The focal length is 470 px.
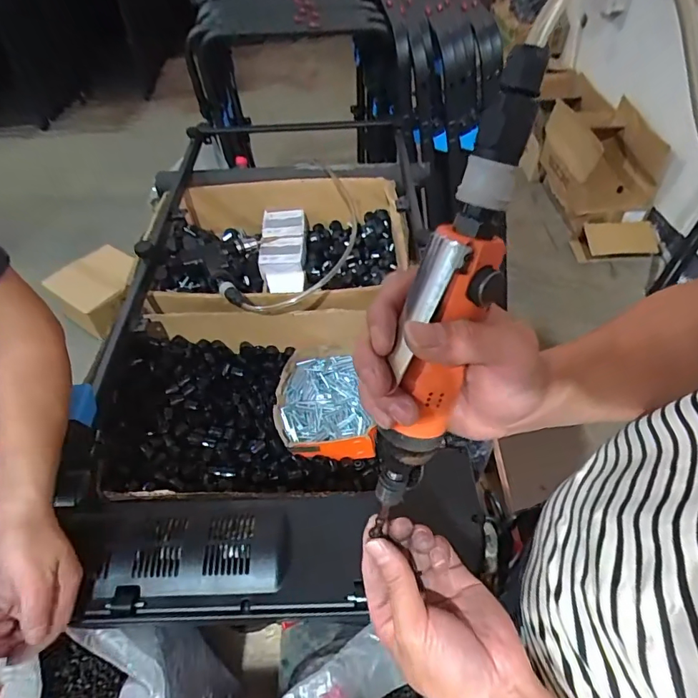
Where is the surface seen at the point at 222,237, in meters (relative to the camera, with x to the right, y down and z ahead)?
(-0.296, -0.261, 1.112)

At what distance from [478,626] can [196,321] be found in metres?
0.64

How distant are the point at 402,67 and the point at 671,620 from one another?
4.343 feet

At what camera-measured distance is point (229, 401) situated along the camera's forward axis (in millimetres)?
788

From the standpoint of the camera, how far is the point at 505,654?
0.30m

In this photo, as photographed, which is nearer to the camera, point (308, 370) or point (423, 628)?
point (423, 628)

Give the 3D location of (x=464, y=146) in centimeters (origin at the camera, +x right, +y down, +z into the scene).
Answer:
(31.2, -54.7, 128.2)

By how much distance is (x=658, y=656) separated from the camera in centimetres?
24.8

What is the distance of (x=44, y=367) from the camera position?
1.747 ft

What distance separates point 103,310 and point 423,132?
1.44m

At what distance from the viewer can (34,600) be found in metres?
0.41

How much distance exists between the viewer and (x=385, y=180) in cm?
103.3

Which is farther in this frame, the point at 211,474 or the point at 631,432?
the point at 211,474

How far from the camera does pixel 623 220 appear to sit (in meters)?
2.41

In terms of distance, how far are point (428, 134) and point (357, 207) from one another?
0.34 meters

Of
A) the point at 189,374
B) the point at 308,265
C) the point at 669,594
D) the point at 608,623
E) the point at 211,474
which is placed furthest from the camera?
the point at 308,265

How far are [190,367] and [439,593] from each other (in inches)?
22.88

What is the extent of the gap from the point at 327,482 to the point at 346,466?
0.141 feet

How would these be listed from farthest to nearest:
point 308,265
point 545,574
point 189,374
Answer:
1. point 308,265
2. point 189,374
3. point 545,574

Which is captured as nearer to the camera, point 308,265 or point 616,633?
point 616,633

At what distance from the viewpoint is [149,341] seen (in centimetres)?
81.5

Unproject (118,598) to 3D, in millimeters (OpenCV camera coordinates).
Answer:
(-224, 242, 460)

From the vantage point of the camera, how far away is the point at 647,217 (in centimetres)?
241.4
